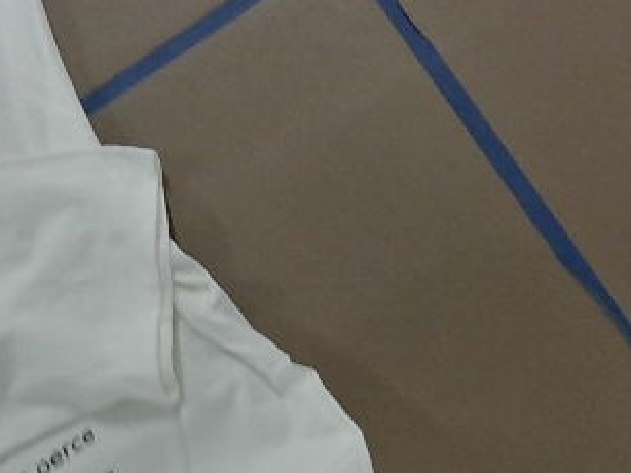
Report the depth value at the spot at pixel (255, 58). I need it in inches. The spot at pixel (255, 58) sits about 18.0 in away.
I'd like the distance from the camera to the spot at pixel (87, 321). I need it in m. Somewhere near 0.407 m.
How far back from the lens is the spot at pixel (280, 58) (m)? 0.455 m from the camera.
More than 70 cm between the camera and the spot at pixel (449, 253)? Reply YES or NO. NO
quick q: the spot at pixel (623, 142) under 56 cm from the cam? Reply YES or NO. YES
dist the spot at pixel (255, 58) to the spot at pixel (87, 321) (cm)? That's roughly 14.8 cm.
